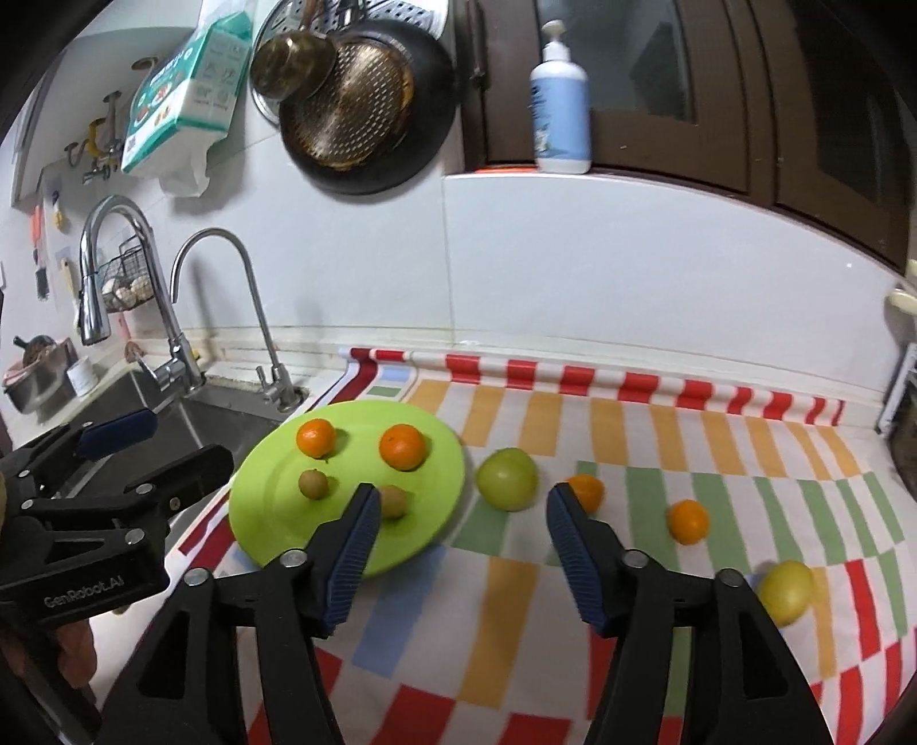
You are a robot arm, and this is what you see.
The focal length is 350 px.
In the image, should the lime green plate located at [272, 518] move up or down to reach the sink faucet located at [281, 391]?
up
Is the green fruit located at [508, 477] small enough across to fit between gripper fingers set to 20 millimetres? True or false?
False
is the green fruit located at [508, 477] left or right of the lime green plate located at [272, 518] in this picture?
right
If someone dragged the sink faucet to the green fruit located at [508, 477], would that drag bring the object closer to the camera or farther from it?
closer
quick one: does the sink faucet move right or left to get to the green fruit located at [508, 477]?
right
